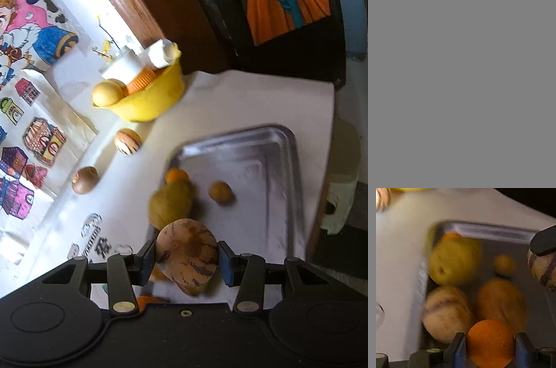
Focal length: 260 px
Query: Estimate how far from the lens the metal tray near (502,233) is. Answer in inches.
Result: 15.2 inches
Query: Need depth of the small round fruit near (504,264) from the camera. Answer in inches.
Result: 12.1 inches
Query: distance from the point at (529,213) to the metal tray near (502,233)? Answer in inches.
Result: 6.4 inches
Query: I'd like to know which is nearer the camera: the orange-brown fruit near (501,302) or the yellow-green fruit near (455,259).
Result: the orange-brown fruit
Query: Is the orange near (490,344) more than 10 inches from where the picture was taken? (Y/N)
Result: N
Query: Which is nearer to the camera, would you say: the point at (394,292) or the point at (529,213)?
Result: the point at (394,292)
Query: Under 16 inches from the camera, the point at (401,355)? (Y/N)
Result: Y
